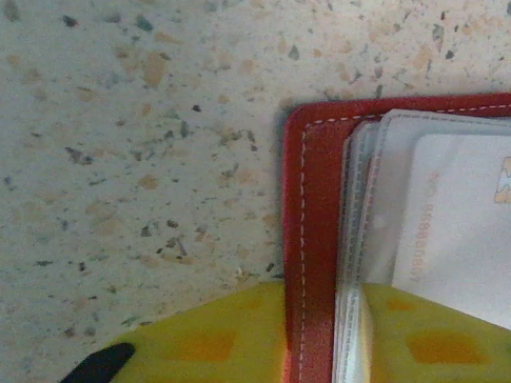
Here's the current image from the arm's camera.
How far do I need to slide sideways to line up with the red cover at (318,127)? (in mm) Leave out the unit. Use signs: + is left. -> +1
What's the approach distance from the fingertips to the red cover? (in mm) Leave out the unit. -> 7
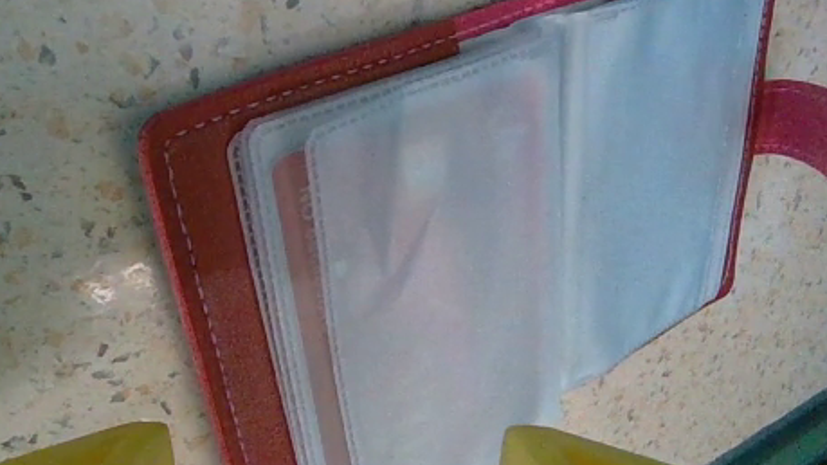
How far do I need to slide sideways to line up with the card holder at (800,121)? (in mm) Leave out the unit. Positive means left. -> -121
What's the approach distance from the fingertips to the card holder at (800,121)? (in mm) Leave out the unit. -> 106
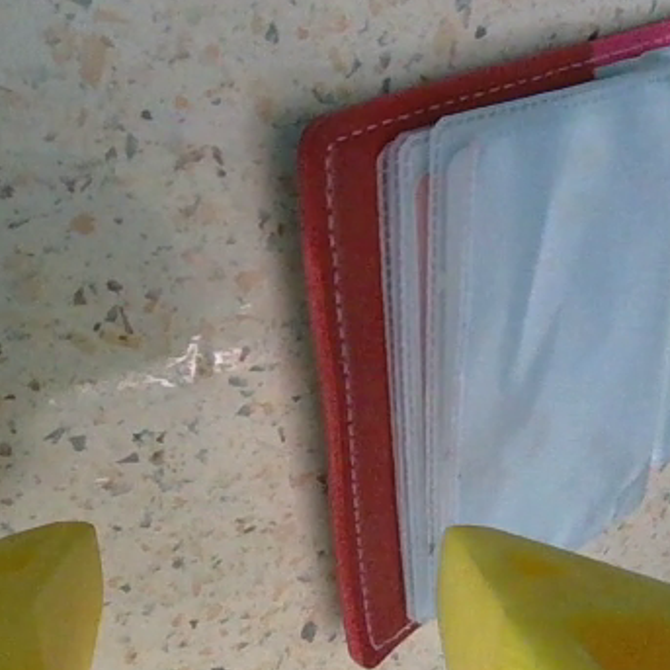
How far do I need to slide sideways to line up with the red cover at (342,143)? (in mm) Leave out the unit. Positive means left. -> -10
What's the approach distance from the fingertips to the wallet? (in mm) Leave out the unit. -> 50
